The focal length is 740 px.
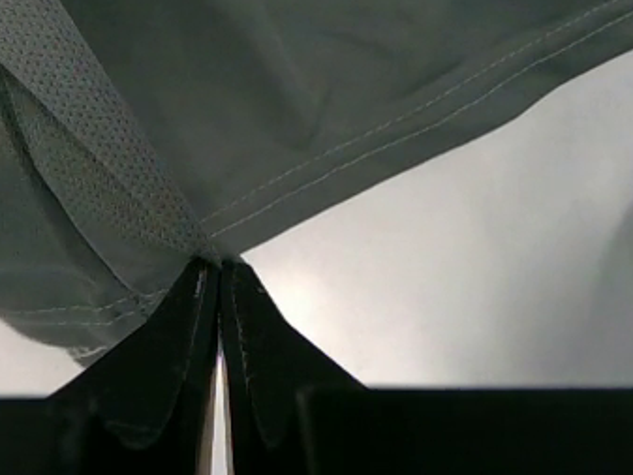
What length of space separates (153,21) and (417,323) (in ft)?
0.451

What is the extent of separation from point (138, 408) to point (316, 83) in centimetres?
14.7

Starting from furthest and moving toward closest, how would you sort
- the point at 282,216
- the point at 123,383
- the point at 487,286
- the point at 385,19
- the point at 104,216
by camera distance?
the point at 487,286, the point at 282,216, the point at 385,19, the point at 104,216, the point at 123,383

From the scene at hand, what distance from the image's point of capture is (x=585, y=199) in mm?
260

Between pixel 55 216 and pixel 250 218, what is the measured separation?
68 mm

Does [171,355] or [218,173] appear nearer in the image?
[171,355]

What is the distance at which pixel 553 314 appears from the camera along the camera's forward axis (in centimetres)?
28.0

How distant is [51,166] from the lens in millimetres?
159

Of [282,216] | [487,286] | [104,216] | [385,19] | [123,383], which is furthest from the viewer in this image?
[487,286]

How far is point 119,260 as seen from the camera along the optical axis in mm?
173

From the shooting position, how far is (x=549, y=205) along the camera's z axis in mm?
256

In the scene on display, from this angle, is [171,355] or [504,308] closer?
[171,355]

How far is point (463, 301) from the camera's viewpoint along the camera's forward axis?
264mm

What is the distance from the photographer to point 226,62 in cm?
19.8

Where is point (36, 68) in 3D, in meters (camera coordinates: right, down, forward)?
(-0.058, -0.035, 0.145)

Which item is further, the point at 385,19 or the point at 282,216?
the point at 282,216

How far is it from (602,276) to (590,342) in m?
0.029

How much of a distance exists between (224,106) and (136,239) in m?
0.054

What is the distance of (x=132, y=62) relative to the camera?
19.1 centimetres

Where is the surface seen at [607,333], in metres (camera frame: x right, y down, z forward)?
(0.107, 0.035, 0.294)

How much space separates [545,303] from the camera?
0.277m

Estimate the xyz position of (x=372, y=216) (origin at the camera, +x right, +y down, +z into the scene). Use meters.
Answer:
(0.017, -0.007, 0.237)
